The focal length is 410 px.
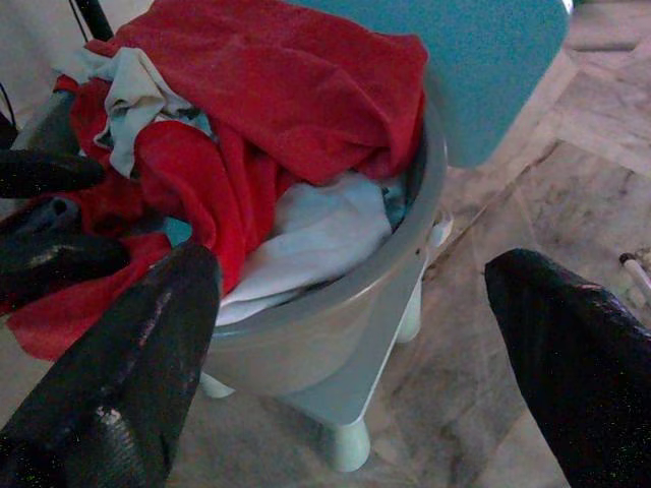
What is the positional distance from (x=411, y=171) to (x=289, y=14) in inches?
6.35

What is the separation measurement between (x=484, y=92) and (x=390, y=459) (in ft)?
1.993

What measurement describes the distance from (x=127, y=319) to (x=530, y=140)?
1.199 meters

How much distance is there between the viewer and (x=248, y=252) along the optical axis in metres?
0.233

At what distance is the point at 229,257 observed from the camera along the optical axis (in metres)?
0.207

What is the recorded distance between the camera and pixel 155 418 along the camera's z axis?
0.066 meters

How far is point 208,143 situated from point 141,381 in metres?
0.208

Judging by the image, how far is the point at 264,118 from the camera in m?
0.269

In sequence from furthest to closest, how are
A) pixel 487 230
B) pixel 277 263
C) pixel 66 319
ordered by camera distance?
pixel 487 230
pixel 277 263
pixel 66 319

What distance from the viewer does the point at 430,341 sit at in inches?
31.78

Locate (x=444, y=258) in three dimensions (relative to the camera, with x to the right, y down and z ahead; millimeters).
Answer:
(261, 46, 905)

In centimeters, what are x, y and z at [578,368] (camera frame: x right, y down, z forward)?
(4.3, 2.2, 6.9)

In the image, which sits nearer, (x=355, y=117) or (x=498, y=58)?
(x=355, y=117)

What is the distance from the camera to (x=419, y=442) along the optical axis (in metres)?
0.710

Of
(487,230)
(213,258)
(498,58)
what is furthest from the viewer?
(487,230)

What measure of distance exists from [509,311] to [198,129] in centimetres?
23.3

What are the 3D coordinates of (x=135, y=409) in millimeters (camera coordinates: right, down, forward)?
(-28, 26, 60)

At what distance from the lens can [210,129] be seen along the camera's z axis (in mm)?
272

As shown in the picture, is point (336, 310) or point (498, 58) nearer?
point (336, 310)

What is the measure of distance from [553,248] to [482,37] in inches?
27.26

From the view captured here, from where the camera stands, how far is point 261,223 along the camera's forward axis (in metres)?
0.244

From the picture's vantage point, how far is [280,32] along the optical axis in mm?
312

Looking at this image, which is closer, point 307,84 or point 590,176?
point 307,84
